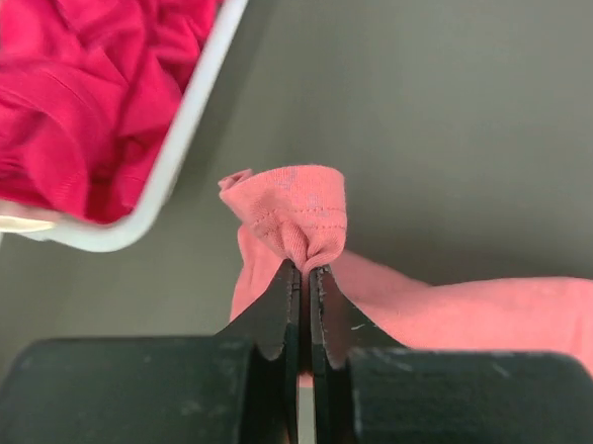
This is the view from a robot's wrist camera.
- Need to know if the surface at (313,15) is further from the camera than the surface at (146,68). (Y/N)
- Y.
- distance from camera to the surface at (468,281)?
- 33.5 cm.
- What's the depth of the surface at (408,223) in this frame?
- 34.1 cm.
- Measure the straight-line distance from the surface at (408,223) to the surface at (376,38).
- 17.0 cm.
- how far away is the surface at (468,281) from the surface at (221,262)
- 21.3 cm.
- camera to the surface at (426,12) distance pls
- 35.5 cm.
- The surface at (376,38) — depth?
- 35.5 cm.
